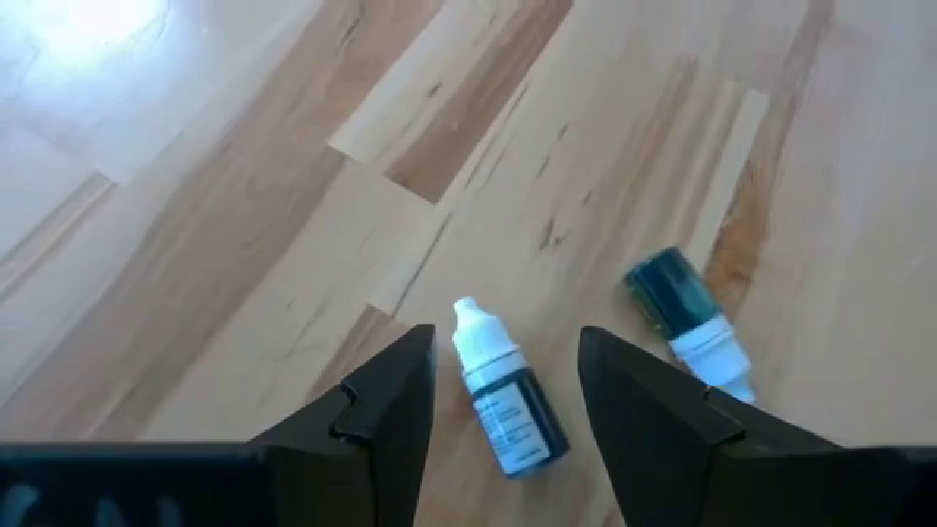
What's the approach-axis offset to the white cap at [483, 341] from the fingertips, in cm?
1.6 centimetres
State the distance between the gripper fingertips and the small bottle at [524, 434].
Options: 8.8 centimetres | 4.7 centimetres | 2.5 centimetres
2.5 centimetres
